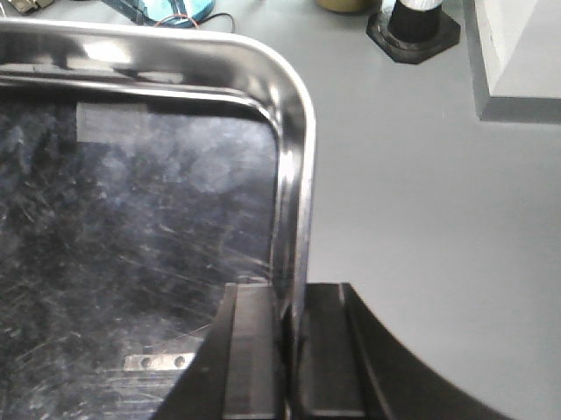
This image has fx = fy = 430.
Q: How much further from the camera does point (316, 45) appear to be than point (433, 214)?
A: 13.8 inches.
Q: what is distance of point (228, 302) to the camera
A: 4.2 inches.
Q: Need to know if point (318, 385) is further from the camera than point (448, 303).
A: Nope.
